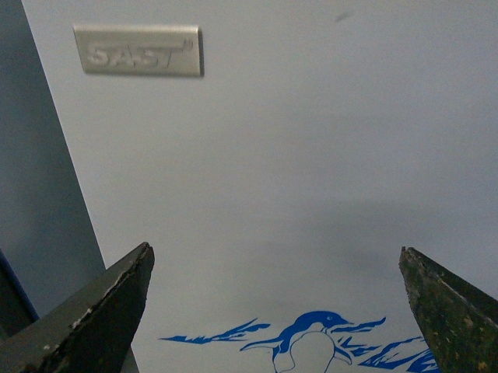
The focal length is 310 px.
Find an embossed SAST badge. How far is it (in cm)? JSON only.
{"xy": [138, 50], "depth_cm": 18.9}
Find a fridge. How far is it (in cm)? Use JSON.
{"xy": [296, 156], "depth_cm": 21.0}
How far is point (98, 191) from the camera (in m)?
0.242
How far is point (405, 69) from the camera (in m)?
0.178
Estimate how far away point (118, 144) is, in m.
0.221
